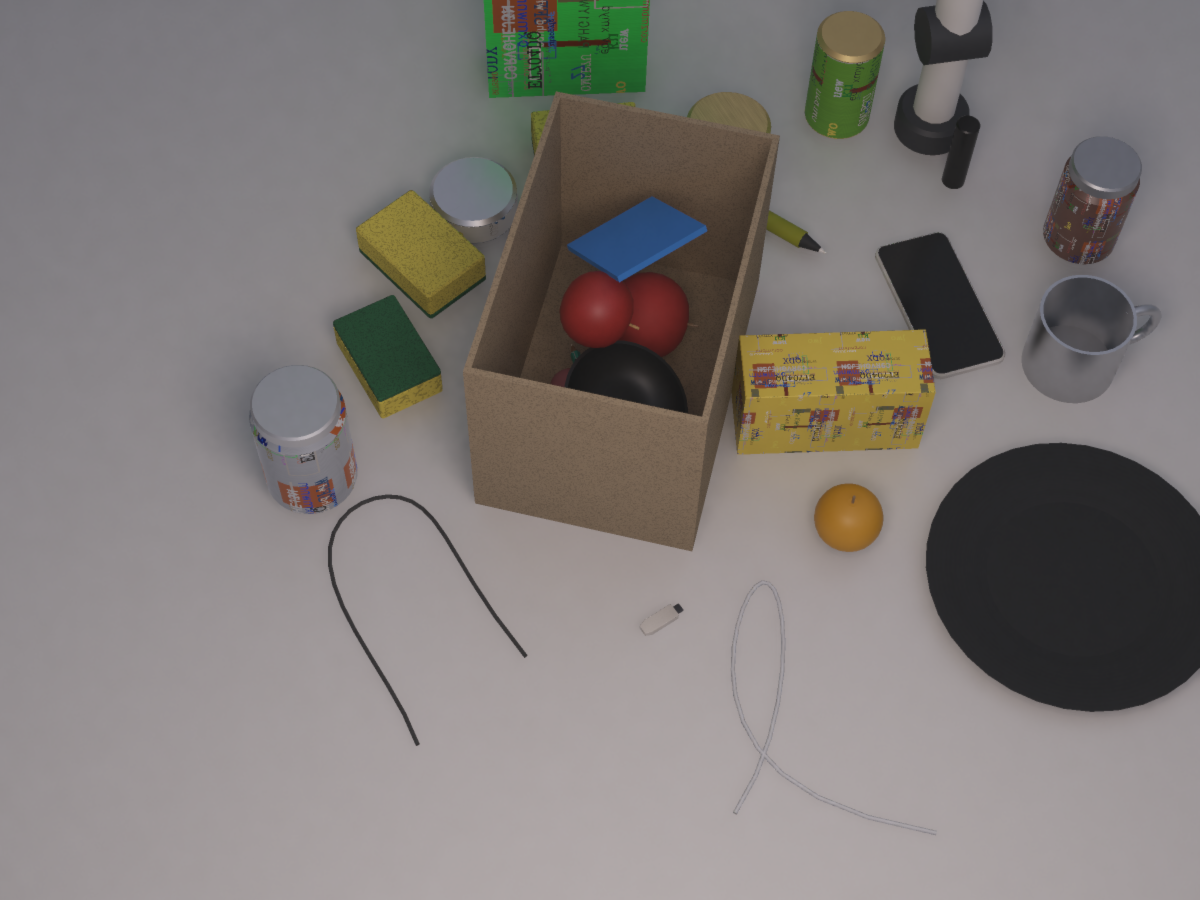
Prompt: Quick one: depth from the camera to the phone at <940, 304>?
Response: Approximately 1.82 m.

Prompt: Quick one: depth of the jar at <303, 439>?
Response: Approximately 1.60 m.

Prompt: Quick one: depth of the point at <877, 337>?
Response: Approximately 1.69 m.

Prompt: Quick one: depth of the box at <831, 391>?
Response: Approximately 1.67 m.

